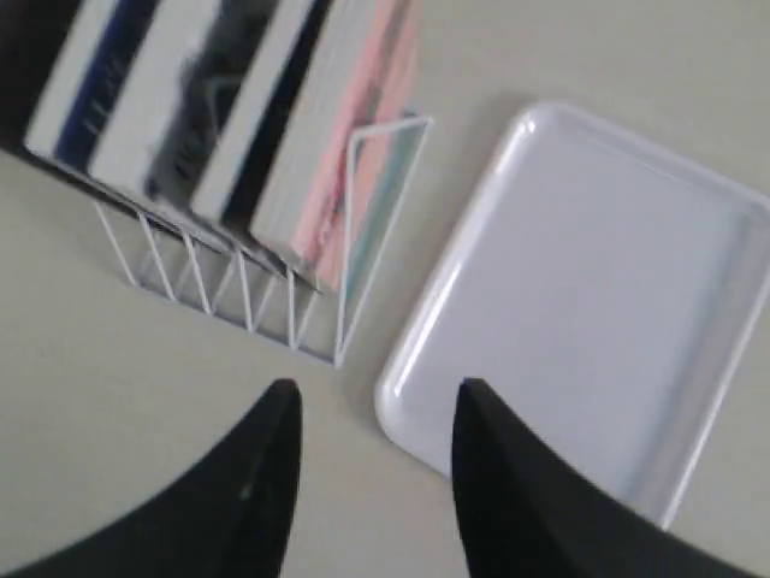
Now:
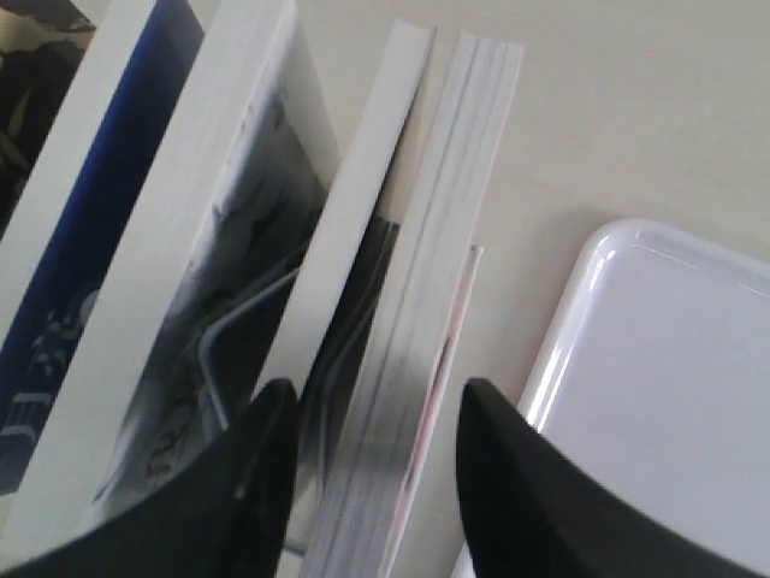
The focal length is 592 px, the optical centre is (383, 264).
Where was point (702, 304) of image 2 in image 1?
[597, 171]
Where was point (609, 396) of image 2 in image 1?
[517, 236]
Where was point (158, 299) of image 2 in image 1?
[185, 38]
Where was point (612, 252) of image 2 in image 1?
[533, 128]
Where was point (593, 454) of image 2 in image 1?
[500, 277]
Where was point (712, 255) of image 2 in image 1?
[610, 134]
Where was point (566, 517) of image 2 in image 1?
on the gripper
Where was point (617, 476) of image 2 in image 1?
[517, 294]
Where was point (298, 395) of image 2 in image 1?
on the gripper
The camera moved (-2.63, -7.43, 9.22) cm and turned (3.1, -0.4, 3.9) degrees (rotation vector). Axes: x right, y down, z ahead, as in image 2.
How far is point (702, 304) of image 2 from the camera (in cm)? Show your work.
In image 1: (597, 171)
Lens distortion: small
Corrected for the turn = (597, 171) rotated by (-3.1, 0.4, -3.9) degrees = (594, 189)
Shift in y = 189 - 304 = -115 px
Pixels from centre = 189 - 264 = -75 px
Depth = (focal length × move down - pixels from centre × move ahead) / shift = (592 × (-7.43) - (-75) × 9.22) / (-115) = (-4398.56 - (-691.5)) / (-115) = -3707.06 / (-115) = 32.2 cm
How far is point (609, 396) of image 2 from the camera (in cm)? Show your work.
In image 1: (517, 236)
Lens distortion: small
Corrected for the turn = (517, 236) rotated by (-3.1, 0.4, -3.9) degrees = (520, 259)
Shift in y = 259 - 396 = -137 px
Pixels from centre = 259 - 264 = -5 px
Depth = (focal length × move down - pixels from centre × move ahead) / shift = (592 × (-7.43) - (-5) × 9.22) / (-137) = (-4398.56 - (-46.1)) / (-137) = -4352.46 / (-137) = 31.8 cm
